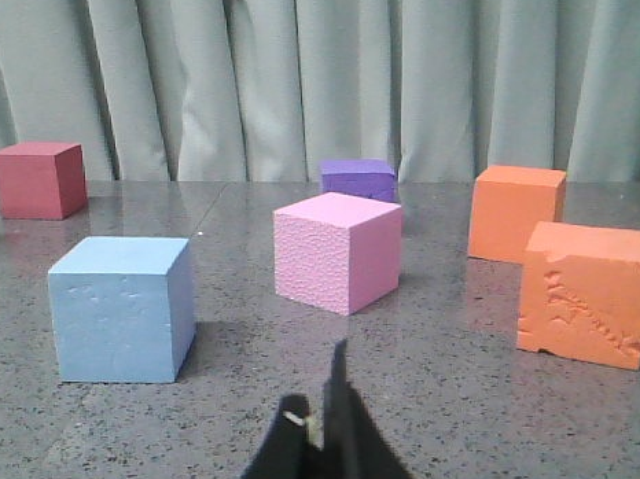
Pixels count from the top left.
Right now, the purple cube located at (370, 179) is 442 millimetres from the gripper tips.
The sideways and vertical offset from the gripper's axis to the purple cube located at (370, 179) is 43 millimetres to the right and 59 millimetres down.
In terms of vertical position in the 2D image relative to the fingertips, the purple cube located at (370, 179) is further up.
